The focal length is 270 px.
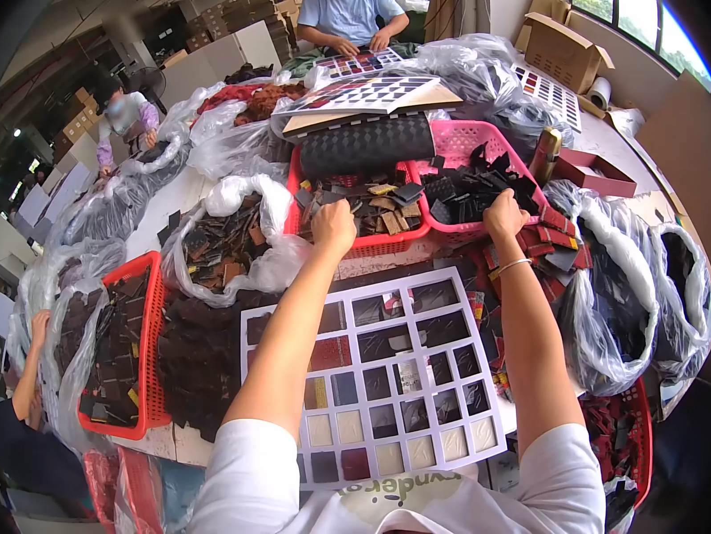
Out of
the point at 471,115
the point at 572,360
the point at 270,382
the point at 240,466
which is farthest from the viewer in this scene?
the point at 471,115

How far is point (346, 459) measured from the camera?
1.143 ft

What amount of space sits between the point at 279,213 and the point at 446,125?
52.8cm

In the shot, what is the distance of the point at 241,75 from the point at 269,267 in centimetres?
142.9

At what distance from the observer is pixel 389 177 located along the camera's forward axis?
61.8 cm

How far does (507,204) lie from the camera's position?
42.1cm

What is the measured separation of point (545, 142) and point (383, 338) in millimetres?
620

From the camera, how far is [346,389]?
1.345 feet

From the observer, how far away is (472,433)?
342 mm

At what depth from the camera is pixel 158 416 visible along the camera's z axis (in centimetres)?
39.5

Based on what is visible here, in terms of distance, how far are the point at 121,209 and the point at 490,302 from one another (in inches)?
48.96

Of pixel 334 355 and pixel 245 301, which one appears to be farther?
pixel 245 301

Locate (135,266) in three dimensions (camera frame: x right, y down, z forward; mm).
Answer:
(-577, -3, 545)

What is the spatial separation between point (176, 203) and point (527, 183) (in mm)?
1097

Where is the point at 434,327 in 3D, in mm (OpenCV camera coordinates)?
(136, 103, 448)

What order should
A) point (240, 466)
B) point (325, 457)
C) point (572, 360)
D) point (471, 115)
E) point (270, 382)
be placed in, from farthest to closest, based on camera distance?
1. point (471, 115)
2. point (572, 360)
3. point (325, 457)
4. point (270, 382)
5. point (240, 466)

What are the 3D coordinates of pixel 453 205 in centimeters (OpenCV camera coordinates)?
(19.5, -12.0, 50.7)

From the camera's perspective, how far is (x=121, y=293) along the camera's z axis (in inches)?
19.59

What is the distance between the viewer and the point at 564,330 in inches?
16.43

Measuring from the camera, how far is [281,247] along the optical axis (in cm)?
47.8

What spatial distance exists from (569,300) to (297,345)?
50.7 cm

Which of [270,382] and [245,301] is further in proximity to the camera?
[245,301]

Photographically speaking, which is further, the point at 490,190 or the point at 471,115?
the point at 471,115
